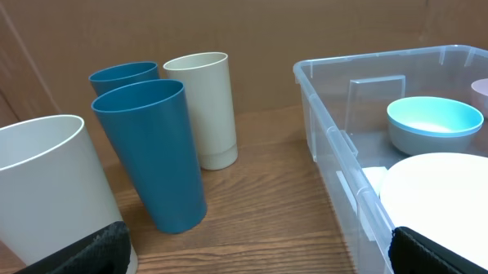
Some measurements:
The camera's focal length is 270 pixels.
Q: Which border of the frame, left or right, lies nearest the container near [353, 84]?
A: right
Q: If you kept only the pixel columns with index above width / 2, would the blue bowl near [435, 123] still be visible?
A: yes
Q: Would a gripper nudging the container near [353, 84] straight to the image's closest side edge push it right or left?
A: right
